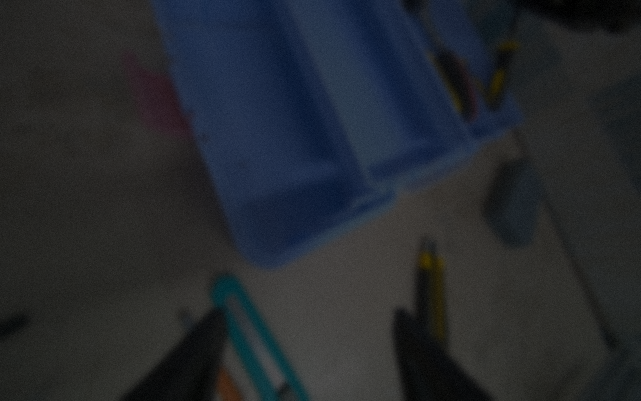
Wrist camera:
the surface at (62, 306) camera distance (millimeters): 158
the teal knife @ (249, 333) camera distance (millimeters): 190
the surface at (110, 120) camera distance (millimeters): 203
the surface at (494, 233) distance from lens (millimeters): 368
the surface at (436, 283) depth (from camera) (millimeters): 278
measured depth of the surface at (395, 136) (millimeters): 224
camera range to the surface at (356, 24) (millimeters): 249
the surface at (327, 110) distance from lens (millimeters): 184
